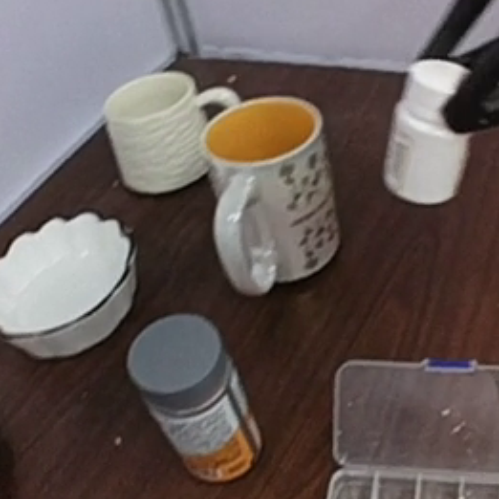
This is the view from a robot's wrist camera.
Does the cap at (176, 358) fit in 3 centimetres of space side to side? No.
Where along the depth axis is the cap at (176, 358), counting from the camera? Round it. 33 centimetres.
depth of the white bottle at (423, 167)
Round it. 26 centimetres.
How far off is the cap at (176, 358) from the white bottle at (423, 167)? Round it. 16 centimetres.
